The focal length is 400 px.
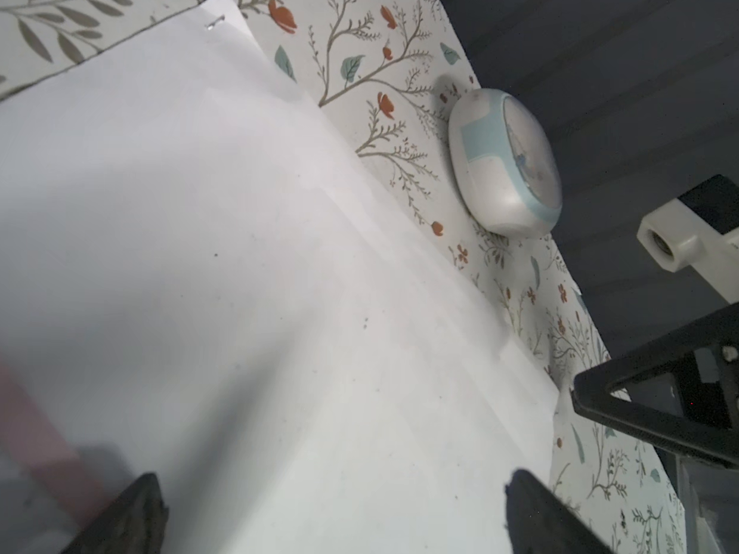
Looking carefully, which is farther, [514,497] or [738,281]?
[738,281]

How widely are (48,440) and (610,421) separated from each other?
23.0 centimetres

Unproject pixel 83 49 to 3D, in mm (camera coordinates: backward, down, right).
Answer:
(-115, -66, -89)

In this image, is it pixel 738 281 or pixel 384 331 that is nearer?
pixel 384 331

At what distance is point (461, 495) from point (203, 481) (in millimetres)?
130

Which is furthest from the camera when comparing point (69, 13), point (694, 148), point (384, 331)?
point (694, 148)

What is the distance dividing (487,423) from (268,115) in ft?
0.61

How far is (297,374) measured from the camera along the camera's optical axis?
14.4 centimetres

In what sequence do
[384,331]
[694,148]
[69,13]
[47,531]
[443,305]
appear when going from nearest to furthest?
[47,531]
[69,13]
[384,331]
[443,305]
[694,148]

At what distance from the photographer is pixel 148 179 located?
120 millimetres

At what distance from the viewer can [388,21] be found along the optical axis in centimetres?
26.6

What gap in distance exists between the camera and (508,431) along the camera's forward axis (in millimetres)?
243

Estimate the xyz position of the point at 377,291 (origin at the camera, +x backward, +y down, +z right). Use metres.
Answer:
(-0.189, 0.006, 0.003)

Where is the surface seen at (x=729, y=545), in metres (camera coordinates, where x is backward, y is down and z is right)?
(-0.545, 0.308, 0.437)

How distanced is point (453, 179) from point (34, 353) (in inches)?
9.51

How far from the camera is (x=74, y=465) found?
90 mm

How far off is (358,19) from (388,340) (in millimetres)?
180

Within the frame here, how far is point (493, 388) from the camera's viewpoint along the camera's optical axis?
24.3 cm

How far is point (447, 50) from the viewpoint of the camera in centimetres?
32.5

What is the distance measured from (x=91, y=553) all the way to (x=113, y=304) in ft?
0.19

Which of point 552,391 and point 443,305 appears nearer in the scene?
point 443,305

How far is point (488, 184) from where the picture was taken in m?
0.26

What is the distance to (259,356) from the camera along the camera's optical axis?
0.14 meters
